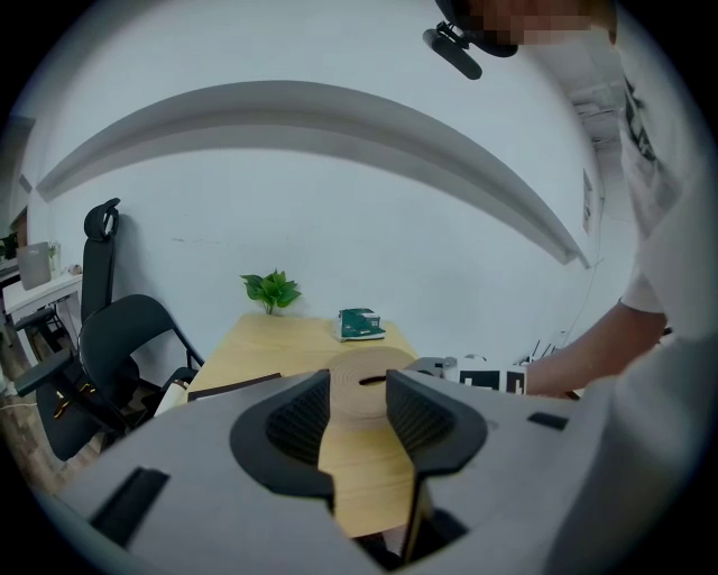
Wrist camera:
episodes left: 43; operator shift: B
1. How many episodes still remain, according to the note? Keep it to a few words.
43 episodes left
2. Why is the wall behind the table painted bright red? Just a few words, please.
It's actually white, not red.
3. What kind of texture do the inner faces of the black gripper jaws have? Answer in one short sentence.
They are covered with a fine ridged texture.
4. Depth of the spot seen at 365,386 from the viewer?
11.6 in
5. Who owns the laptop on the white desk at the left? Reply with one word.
Unknown
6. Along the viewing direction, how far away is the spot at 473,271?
29.5 in
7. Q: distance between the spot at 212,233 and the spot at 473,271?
44.7 in
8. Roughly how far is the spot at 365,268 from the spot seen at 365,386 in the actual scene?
16.8 in
